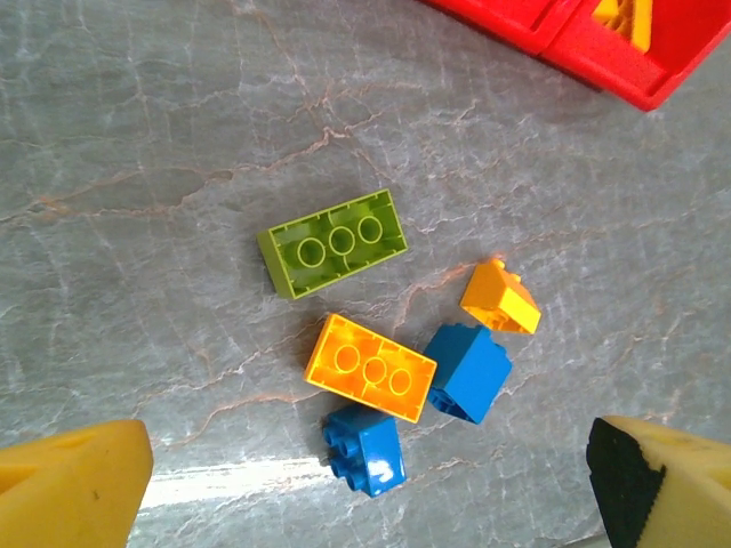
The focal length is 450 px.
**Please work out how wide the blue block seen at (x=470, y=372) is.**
about 4.3 centimetres

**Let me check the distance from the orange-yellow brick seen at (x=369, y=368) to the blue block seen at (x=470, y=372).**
about 5.3 centimetres

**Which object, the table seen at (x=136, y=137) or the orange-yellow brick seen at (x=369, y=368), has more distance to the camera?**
the orange-yellow brick

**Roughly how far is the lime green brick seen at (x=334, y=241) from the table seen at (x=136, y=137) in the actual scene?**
about 9.5 centimetres

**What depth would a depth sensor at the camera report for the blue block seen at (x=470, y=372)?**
about 22.6 centimetres

